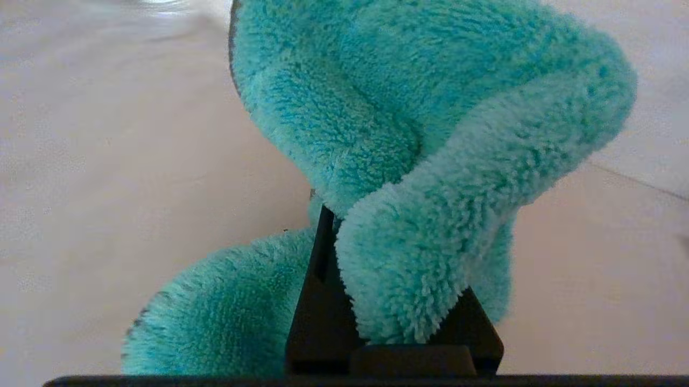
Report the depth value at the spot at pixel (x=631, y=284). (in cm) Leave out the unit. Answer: 19.7
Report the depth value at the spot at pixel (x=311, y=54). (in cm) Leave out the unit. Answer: 9.0
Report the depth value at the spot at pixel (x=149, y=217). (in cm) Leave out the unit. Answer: 13.6
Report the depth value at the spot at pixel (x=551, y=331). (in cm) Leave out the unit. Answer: 17.0
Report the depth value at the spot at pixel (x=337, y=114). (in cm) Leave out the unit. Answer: 9.0
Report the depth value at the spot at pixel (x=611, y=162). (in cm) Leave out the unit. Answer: 25.7
